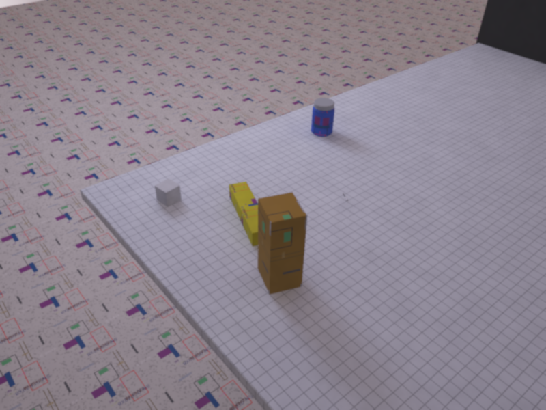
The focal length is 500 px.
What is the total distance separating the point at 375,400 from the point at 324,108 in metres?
0.843

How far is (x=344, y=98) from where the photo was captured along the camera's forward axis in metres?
1.676

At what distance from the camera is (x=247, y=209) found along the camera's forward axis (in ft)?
3.667

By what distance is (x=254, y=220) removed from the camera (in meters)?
1.087

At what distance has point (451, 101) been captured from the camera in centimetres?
167.2

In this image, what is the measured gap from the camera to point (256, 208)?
1120mm

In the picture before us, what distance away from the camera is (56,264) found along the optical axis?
1.958m

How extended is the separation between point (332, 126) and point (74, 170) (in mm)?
1551

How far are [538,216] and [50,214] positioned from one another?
6.246 ft

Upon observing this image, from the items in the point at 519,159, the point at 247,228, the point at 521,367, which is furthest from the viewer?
the point at 519,159

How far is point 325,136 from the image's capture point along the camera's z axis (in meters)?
1.460

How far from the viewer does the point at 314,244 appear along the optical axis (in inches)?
42.78

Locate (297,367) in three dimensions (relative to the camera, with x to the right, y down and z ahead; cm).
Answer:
(4.1, 27.2, 83.9)

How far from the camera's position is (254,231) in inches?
41.59

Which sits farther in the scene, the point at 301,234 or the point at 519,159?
the point at 519,159

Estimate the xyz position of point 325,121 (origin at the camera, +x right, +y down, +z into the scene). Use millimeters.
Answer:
(149, -237, 1427)

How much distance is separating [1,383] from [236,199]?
3.346 ft

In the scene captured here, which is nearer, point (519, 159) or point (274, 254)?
point (274, 254)

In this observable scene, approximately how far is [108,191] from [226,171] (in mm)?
298

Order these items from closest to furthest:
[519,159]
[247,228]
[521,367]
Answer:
[521,367] < [247,228] < [519,159]

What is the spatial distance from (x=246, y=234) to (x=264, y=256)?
168 millimetres

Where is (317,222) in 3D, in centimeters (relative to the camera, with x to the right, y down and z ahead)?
(10.1, 4.0, 114.7)
